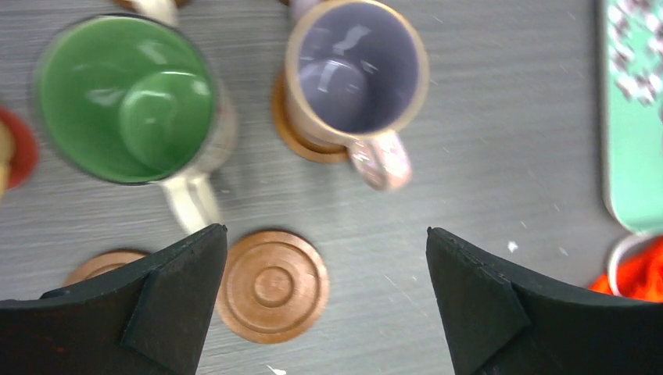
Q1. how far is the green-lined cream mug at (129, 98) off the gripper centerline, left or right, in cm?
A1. 16.6 left

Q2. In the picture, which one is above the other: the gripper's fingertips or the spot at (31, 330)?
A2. The gripper's fingertips.

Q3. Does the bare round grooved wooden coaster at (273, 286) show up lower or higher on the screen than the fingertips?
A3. Lower.

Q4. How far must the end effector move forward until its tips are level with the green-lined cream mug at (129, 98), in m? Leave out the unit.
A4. 0.156

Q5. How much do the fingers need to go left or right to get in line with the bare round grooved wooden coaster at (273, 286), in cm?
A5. 5.3 left

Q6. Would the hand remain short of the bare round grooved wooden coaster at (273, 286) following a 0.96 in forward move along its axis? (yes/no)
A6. Yes.

